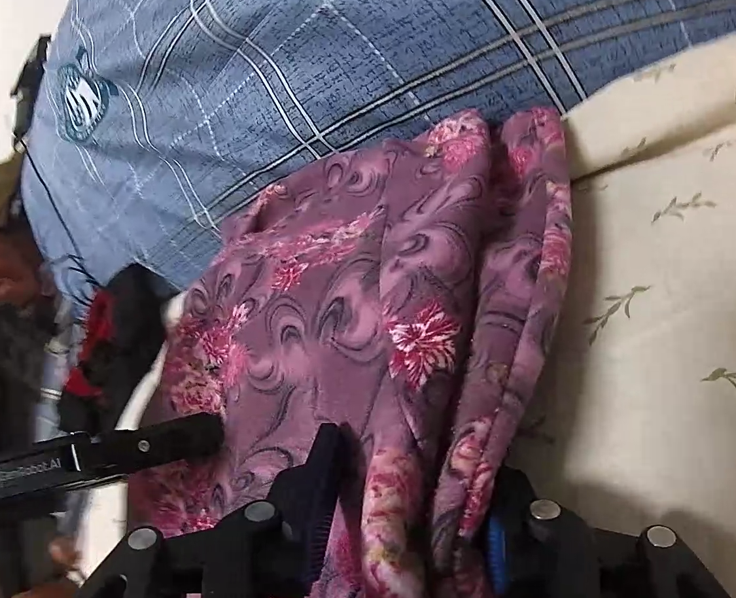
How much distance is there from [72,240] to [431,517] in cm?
64.2

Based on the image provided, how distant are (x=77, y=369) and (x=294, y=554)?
0.608m

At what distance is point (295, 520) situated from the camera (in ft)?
0.255

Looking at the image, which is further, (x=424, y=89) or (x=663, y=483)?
(x=424, y=89)

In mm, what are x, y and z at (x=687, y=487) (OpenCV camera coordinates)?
(77, 44, 66)

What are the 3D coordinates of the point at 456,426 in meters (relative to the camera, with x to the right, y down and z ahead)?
(0.022, 0.032, 0.096)

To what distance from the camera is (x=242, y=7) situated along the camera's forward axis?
201 mm

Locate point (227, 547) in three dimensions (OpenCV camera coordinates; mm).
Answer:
(-29, 48, 65)

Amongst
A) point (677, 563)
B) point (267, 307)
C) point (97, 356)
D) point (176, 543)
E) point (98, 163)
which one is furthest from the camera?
point (97, 356)

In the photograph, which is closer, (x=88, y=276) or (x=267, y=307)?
(x=267, y=307)

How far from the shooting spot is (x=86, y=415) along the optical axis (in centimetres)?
47.6

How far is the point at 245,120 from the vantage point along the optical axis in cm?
25.8

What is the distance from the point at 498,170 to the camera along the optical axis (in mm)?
162

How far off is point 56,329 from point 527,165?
0.858m

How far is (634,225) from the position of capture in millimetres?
119

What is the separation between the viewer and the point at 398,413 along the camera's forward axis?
10.1 centimetres

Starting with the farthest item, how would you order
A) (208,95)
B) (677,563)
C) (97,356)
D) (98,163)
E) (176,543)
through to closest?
(97,356)
(98,163)
(208,95)
(176,543)
(677,563)

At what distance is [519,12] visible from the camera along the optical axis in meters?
0.147

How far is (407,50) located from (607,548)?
0.224 m

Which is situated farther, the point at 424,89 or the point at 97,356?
the point at 97,356

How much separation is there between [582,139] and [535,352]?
0.105 metres

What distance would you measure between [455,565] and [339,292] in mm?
105

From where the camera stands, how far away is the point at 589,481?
0.286 feet
